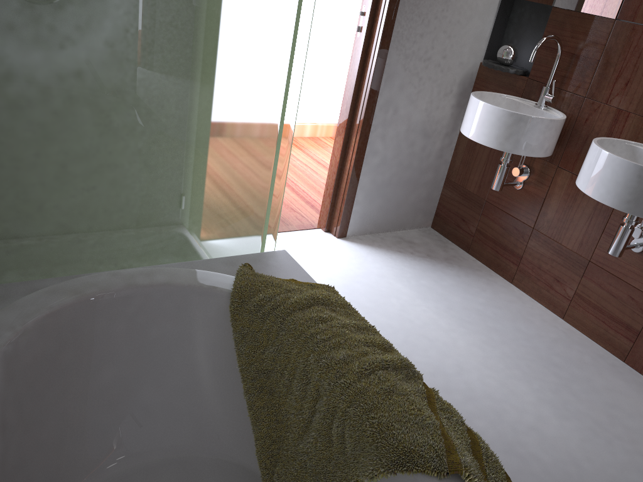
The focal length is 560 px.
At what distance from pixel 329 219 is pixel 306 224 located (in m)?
0.14

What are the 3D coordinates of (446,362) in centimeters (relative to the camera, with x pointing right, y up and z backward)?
(48, -47, -214)

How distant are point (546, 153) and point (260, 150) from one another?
1.40 meters

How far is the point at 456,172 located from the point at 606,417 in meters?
1.48

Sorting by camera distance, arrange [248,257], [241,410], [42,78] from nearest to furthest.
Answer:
[42,78] < [241,410] < [248,257]

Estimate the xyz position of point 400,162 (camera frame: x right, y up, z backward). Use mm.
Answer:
(413, 409, -2893)

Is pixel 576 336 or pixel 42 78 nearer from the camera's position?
pixel 42 78

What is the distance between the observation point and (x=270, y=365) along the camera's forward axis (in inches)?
53.0

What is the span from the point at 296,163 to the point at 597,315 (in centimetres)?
213

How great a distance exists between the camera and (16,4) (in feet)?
3.61

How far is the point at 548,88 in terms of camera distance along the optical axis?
2467 millimetres

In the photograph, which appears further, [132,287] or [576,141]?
[576,141]

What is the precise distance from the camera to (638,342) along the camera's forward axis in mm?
2302

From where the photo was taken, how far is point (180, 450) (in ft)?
4.78

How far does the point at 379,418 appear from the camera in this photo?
109 cm

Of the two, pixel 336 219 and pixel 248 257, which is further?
pixel 336 219

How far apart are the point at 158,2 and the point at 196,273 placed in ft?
2.16

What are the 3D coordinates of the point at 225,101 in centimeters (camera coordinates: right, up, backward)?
(-25, 36, -143)

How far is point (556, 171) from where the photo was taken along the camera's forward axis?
2540 millimetres

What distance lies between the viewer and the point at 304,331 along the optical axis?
1.30 m

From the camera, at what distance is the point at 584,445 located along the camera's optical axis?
6.13ft

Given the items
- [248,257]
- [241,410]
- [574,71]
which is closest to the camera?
[241,410]

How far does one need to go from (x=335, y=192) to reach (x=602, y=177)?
129cm
